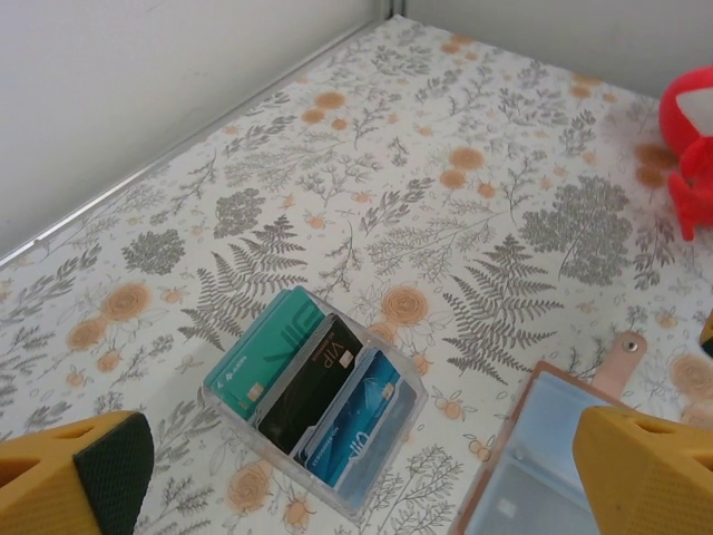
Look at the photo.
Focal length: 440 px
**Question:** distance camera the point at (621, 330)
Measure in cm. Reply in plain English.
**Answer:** Along the camera's viewing axis, the point at (621, 330) is 37.2 cm out.

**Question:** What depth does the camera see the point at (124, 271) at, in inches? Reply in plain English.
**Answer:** From the viewpoint of this photo, the point at (124, 271) is 16.5 in away.

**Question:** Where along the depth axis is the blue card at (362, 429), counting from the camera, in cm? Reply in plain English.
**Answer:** From where the picture was taken, the blue card at (362, 429) is about 29.5 cm away.

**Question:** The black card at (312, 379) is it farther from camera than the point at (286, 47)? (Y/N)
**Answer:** N

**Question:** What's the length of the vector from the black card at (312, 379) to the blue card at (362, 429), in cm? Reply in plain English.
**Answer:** Measured point to point, the black card at (312, 379) and the blue card at (362, 429) are 4.8 cm apart.

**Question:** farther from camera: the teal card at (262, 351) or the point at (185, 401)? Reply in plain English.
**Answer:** Between the teal card at (262, 351) and the point at (185, 401), the one lying at greater depth is the point at (185, 401).

